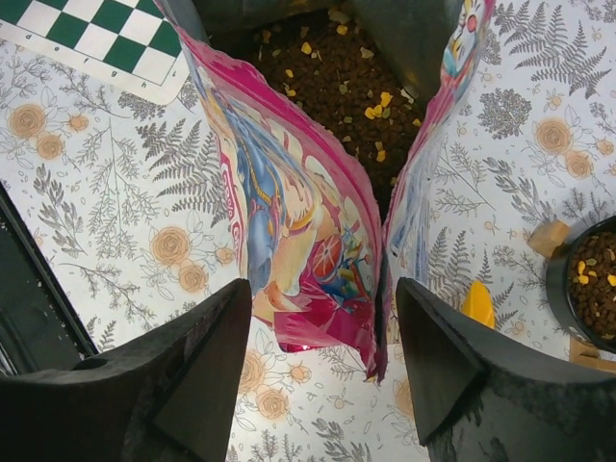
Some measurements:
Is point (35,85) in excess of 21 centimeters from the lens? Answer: yes
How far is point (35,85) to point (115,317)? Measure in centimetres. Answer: They're about 27.6 centimeters apart.
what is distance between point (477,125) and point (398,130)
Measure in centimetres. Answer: About 9.6 centimeters apart.
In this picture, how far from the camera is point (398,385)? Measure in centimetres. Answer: The depth is 40.1 centimeters.
